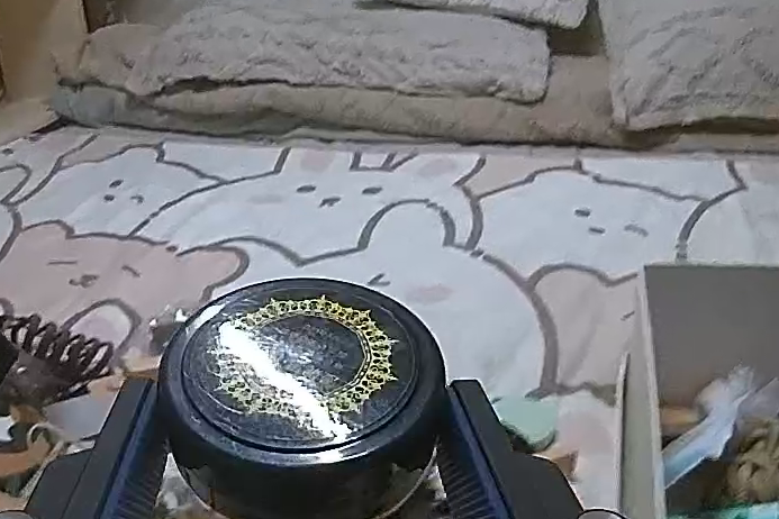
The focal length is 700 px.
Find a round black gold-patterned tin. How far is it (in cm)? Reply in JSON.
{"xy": [299, 402], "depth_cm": 10.4}
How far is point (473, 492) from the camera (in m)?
0.090
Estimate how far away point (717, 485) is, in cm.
31.0
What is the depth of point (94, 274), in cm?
72.6
